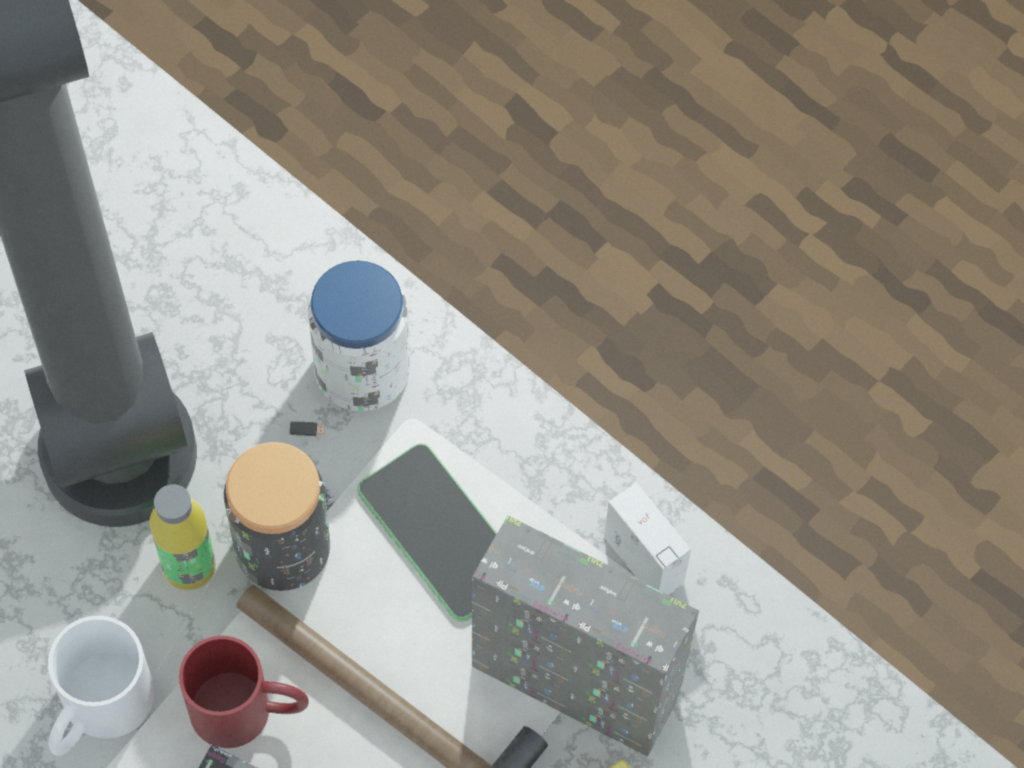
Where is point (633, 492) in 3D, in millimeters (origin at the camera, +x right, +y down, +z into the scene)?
(103, 92, 2368)

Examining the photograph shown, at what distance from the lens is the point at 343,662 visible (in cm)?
236.3

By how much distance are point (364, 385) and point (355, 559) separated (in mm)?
151

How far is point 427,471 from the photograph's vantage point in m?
2.453

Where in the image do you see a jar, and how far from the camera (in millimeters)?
(277,516), 2284 millimeters

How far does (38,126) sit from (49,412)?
349 millimetres

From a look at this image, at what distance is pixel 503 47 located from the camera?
3575mm

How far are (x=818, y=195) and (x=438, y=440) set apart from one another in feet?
3.780

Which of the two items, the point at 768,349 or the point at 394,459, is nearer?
the point at 394,459

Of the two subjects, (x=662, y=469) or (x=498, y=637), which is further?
(x=662, y=469)

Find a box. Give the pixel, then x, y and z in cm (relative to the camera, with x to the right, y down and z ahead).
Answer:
[646, 541], at (11.3, 13.2, 235.0)

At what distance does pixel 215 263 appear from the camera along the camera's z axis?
2.544 metres

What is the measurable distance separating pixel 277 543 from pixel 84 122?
1.703ft

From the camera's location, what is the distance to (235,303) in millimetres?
2528

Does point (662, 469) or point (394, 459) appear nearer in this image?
point (394, 459)

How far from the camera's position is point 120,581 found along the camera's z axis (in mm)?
2419

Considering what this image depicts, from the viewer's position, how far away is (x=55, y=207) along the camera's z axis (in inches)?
82.91

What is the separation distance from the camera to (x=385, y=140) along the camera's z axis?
3.518 meters

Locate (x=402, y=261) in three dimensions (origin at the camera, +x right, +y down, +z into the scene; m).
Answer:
(-0.135, -0.151, 3.450)
